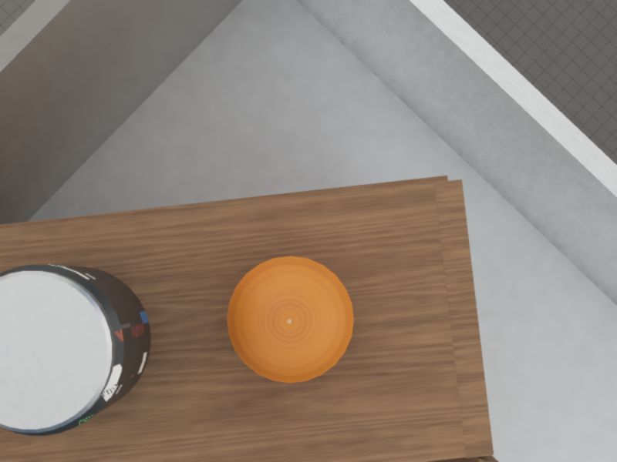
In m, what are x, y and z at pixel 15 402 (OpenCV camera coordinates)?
(-0.149, 0.087, 0.668)

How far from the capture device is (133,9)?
1.228m

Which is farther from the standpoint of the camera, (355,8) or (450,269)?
(355,8)

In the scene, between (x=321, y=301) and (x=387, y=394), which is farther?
(x=387, y=394)

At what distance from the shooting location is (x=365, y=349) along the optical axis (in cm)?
81.3

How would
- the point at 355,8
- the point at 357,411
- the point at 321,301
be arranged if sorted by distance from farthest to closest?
the point at 355,8
the point at 357,411
the point at 321,301

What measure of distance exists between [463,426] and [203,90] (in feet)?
2.822

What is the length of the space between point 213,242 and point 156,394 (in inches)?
3.95

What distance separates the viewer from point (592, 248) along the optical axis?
1.403 metres

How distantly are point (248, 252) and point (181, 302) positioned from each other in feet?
0.169

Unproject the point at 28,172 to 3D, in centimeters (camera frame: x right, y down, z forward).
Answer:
(-29.6, -6.2, 139.0)

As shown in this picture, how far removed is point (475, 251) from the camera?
158.2 centimetres

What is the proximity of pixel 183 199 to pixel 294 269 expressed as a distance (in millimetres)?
841

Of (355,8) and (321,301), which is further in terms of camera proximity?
(355,8)

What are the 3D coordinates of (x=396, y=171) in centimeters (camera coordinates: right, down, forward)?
(10.6, -7.2, 158.6)

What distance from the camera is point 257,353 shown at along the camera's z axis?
0.753 metres

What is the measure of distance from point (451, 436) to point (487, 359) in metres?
0.777

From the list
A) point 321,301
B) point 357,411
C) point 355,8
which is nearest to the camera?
point 321,301

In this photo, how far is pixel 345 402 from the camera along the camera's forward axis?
0.812 meters

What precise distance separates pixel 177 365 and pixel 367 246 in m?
0.139

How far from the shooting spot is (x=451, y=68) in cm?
122.5

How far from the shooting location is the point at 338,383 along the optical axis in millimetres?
812

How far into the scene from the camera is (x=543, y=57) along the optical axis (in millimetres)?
2518
